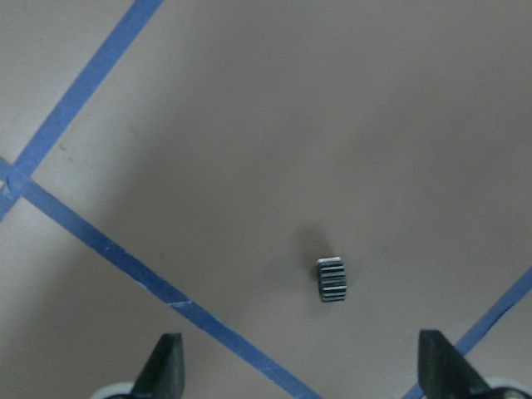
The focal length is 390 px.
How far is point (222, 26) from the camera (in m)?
0.18
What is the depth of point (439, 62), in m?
0.19
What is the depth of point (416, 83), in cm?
19.2
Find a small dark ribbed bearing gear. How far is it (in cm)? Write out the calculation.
Pixel: (331, 272)
Endpoints: (330, 258), (333, 301)
Size in the image = sqrt((333 - 330)^2 + (301 - 258)^2) = 43 px
Real size: about 2.4 cm
Distance from the camera = focal length * real size / size in the image = 390 * 2.4 / 43 = 21.8 cm
